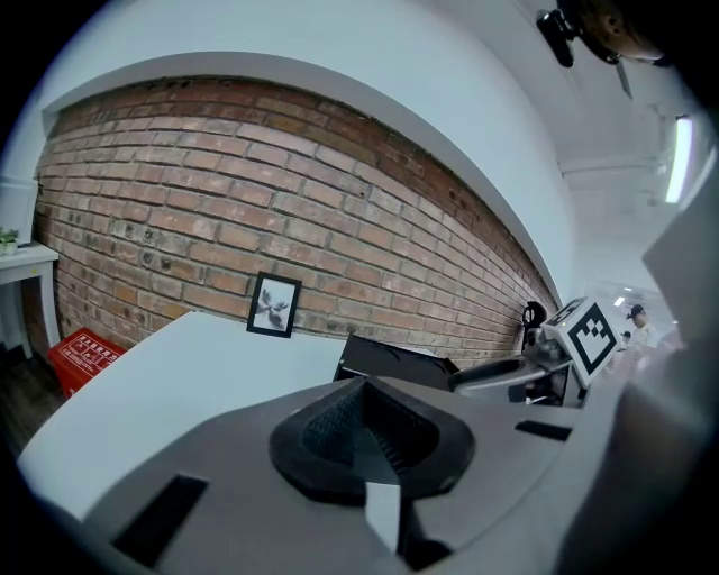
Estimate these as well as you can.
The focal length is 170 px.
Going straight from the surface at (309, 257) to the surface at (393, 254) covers 25.7 cm.
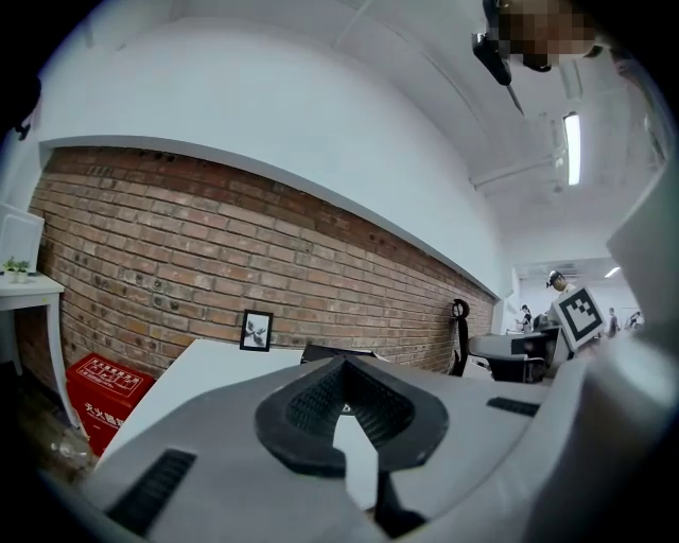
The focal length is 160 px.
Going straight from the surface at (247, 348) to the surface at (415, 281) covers 103.5 cm.
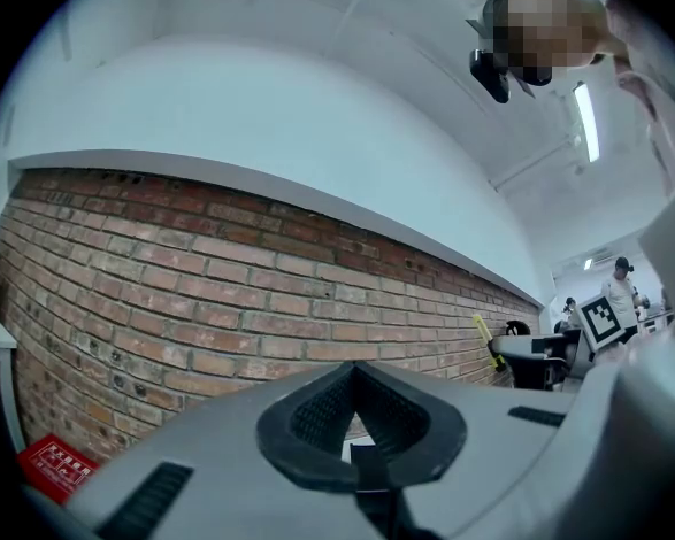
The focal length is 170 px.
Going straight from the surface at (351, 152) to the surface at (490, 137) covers 221.0 cm.
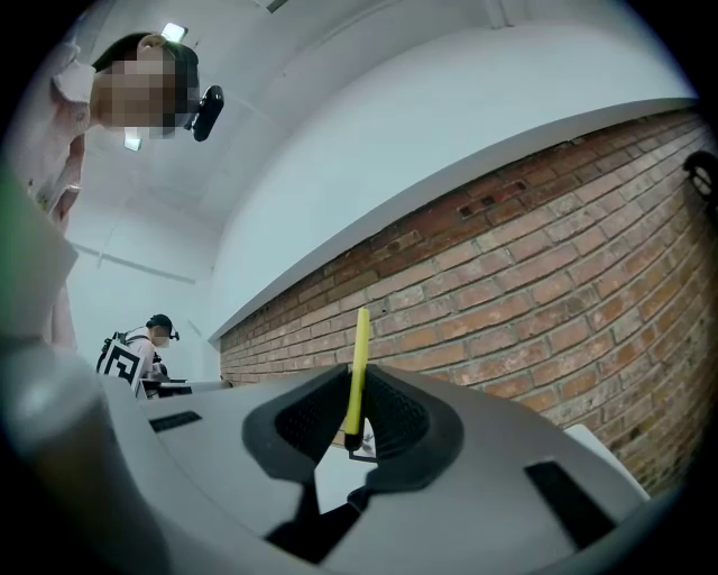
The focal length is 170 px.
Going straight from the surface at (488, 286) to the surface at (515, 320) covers 10.2 cm.
